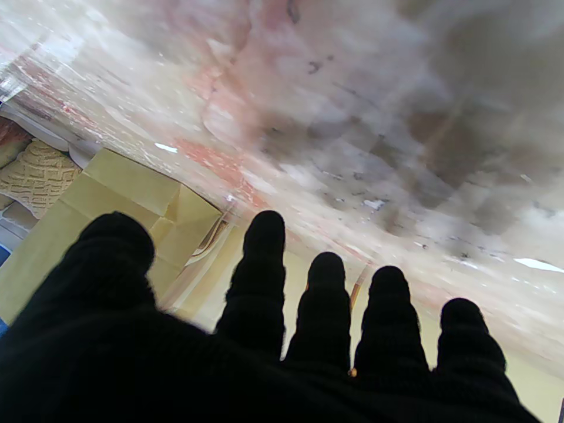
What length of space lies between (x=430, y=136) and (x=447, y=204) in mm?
39

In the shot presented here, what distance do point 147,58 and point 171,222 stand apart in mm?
381

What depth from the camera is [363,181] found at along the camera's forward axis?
0.13 meters

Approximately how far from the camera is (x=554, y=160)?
0.229 feet

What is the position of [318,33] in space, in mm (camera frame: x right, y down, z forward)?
(9, -42, 75)

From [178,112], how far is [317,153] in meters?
0.09

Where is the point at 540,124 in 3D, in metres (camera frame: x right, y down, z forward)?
(0.055, -0.018, 0.064)

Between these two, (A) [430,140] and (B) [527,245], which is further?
(B) [527,245]

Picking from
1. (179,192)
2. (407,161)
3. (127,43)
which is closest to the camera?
(407,161)

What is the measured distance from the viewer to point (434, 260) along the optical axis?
0.597 feet

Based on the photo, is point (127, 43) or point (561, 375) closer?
point (127, 43)

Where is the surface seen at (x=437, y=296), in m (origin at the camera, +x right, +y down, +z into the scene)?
(0.138, 0.075, 0.273)

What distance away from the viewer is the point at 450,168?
0.308 ft

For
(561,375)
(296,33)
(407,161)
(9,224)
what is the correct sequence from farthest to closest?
1. (9,224)
2. (561,375)
3. (407,161)
4. (296,33)

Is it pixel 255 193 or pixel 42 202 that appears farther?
pixel 42 202

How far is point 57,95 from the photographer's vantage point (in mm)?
328

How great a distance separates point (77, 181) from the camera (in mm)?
556

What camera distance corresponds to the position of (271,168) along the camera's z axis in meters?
0.18

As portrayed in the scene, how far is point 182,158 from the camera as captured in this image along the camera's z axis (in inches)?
11.69

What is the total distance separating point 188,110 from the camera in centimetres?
17.0

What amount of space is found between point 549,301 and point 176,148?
26.5 cm

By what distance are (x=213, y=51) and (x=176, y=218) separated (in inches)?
16.70

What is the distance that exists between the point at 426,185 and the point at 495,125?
4.1cm
